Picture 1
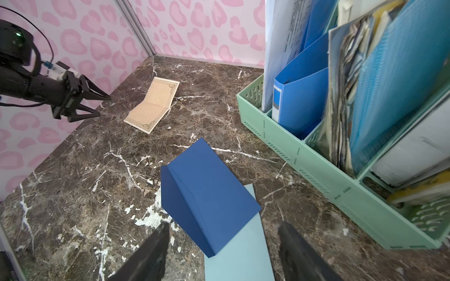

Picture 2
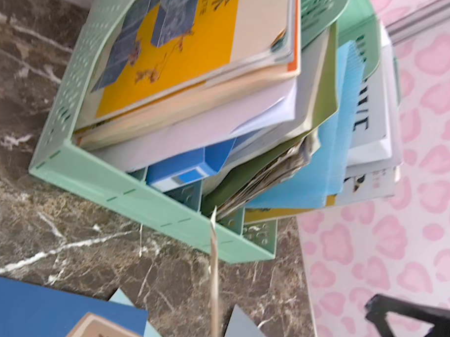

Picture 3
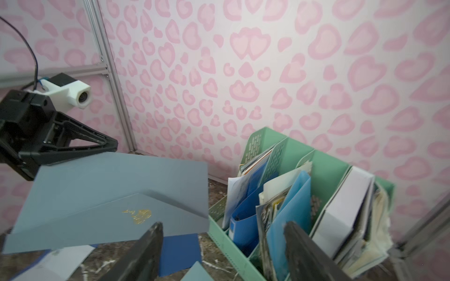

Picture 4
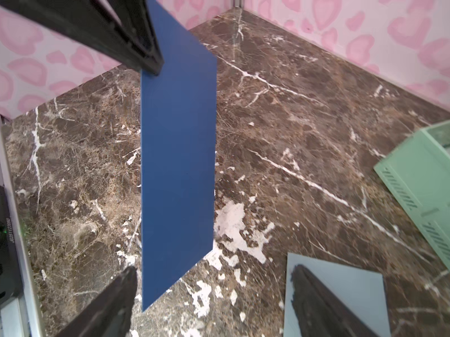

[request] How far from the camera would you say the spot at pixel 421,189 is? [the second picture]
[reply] approximately 67 centimeters
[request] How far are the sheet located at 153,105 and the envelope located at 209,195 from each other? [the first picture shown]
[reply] approximately 36 centimeters
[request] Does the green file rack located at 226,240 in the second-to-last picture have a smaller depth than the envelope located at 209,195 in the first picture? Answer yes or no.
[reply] no
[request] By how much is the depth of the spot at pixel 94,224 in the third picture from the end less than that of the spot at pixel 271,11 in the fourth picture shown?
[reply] 19 centimeters
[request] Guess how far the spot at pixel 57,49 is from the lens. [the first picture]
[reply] approximately 51 centimeters
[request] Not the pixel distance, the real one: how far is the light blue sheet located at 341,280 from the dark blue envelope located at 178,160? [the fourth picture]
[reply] approximately 25 centimeters
